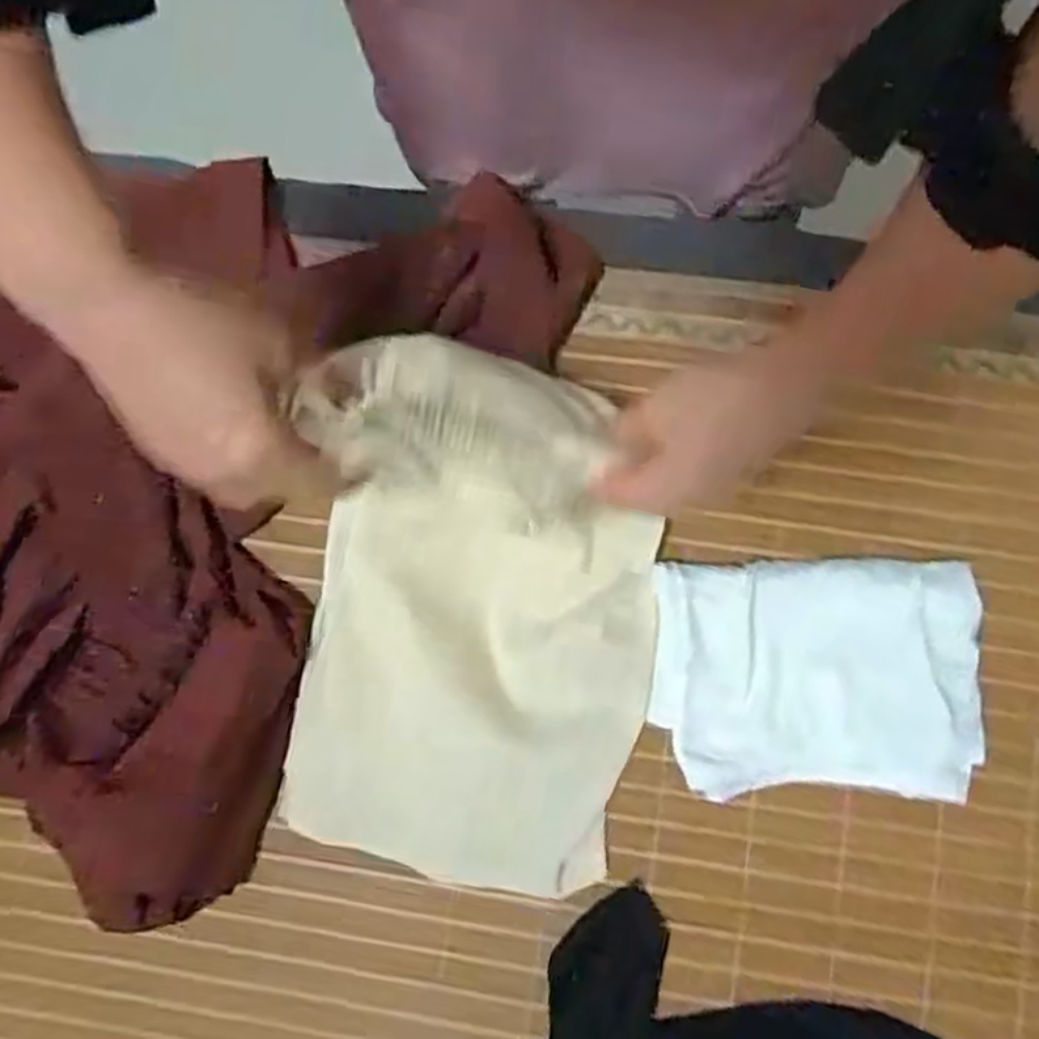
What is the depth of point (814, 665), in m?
0.583
